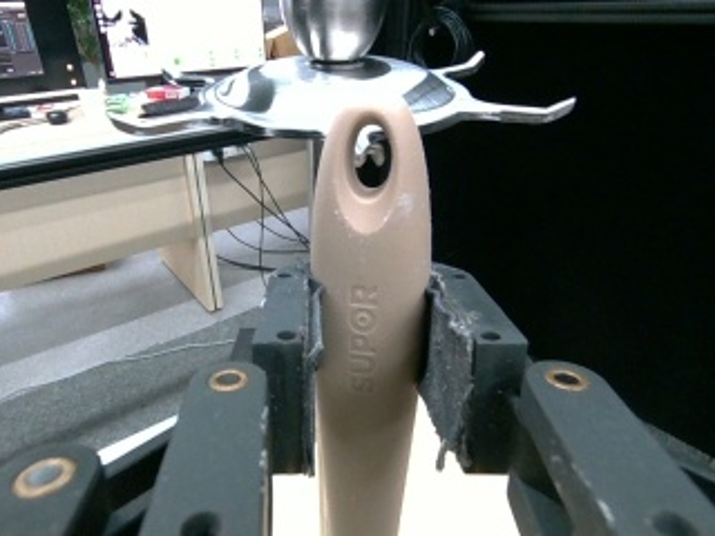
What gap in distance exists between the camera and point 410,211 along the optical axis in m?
0.090

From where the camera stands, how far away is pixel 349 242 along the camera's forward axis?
3.52 inches

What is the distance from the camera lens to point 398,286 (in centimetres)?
9.2

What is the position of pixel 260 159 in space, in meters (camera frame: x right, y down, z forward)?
(-0.354, -0.392, 1.738)

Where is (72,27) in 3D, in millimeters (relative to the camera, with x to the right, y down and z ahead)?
(-973, -820, 1587)

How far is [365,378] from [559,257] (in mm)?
1253

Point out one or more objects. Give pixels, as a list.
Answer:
- hook (515, 108)

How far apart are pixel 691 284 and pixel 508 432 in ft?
3.804

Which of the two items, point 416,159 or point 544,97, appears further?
point 544,97

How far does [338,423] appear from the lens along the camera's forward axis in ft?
0.324

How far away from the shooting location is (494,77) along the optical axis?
1248mm

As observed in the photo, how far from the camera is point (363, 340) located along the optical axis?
0.095m

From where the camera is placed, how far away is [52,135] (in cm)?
135.0

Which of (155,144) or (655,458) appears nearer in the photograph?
(655,458)

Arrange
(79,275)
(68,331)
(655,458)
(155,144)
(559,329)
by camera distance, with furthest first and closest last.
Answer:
(79,275) > (68,331) > (559,329) > (155,144) > (655,458)

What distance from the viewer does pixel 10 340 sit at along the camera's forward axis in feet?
5.690

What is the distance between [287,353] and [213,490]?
28 millimetres

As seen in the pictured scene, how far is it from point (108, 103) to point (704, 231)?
1.722m
